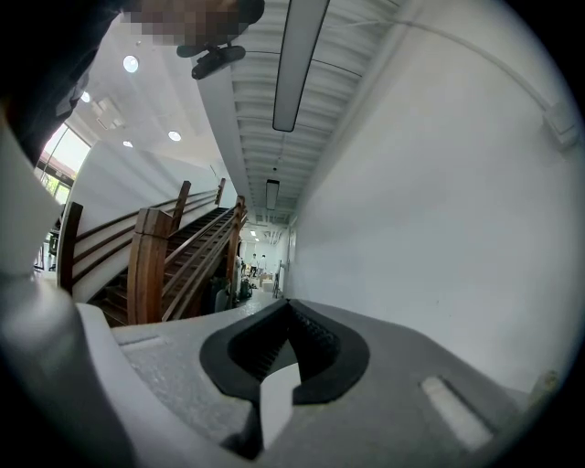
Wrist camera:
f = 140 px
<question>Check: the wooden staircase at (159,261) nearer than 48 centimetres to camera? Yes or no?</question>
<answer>no</answer>
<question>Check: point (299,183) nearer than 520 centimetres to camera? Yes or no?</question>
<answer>yes</answer>
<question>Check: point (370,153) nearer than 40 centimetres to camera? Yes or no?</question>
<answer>no</answer>
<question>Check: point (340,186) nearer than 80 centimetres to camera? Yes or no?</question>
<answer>no</answer>
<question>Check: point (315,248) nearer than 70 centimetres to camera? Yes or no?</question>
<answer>no</answer>
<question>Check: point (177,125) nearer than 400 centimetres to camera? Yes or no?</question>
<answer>yes</answer>
